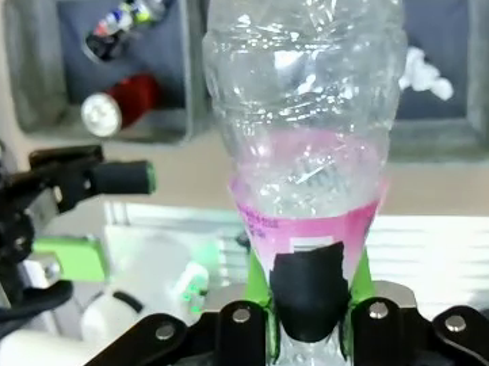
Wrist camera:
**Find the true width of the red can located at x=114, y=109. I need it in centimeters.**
5.2 cm

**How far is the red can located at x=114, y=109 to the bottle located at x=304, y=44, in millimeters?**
512 mm

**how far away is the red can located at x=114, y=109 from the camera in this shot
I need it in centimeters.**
56.6 cm

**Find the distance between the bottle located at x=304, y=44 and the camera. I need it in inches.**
3.6 in

